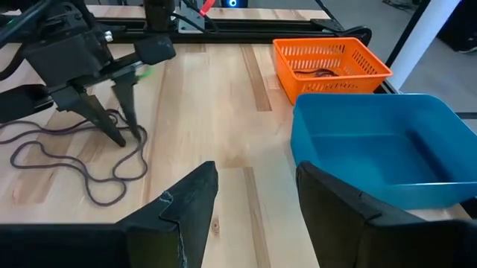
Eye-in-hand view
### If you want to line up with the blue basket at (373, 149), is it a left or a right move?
Right

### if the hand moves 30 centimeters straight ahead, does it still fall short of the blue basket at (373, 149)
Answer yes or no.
No

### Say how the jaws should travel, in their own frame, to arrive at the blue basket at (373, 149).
Right 16.7 centimeters / down 7.7 centimeters / forward 19.4 centimeters

